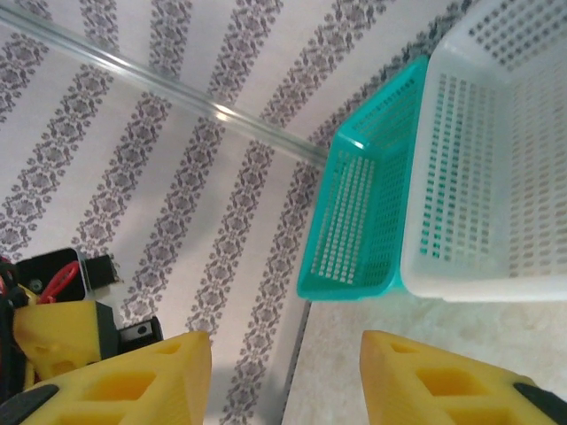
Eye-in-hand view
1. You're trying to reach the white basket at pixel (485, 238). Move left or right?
right
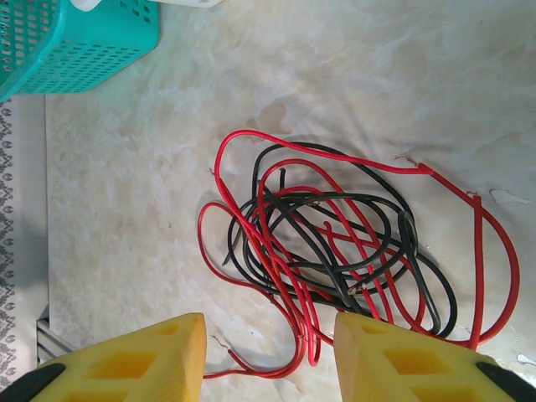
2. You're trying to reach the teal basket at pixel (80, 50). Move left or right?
left
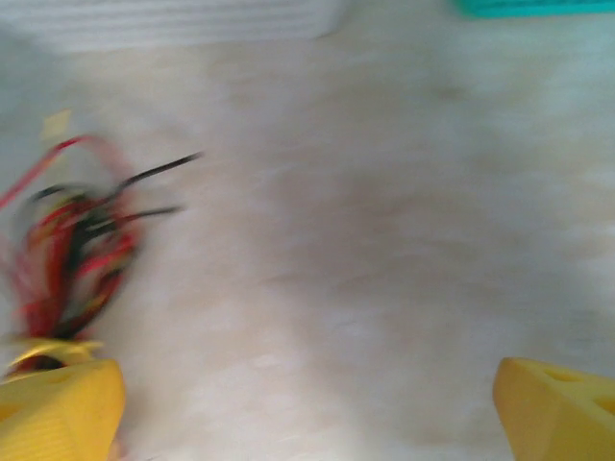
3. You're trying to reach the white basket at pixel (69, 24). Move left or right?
left
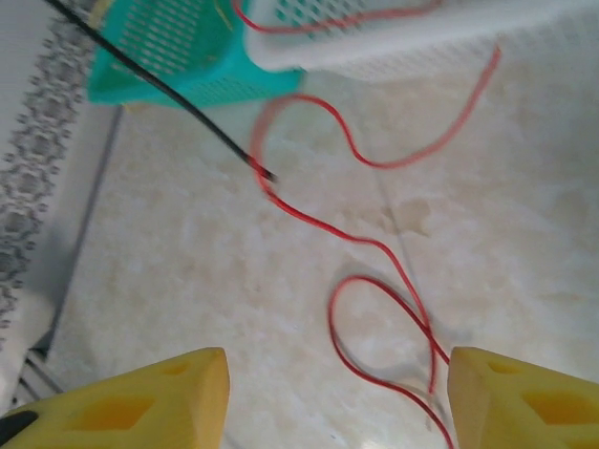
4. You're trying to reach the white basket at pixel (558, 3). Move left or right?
right
